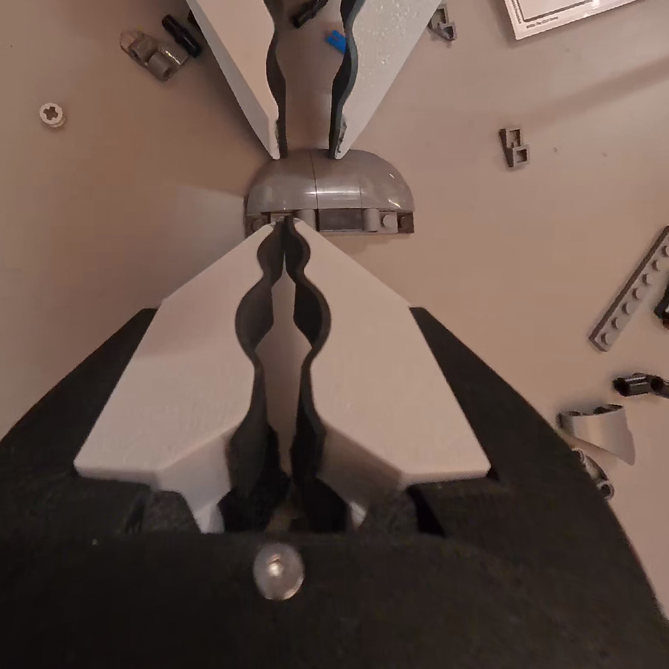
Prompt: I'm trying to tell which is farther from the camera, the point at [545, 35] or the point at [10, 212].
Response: The point at [545, 35]

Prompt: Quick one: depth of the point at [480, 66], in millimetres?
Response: 175 mm

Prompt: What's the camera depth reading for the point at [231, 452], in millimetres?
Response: 72 mm

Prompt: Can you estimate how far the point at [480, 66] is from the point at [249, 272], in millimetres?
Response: 146 mm

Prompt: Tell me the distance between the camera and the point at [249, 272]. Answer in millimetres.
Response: 103 mm

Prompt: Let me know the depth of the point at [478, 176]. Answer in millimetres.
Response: 179 mm

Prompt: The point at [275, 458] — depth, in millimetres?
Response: 163 mm

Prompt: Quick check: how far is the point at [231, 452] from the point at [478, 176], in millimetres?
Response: 155 mm

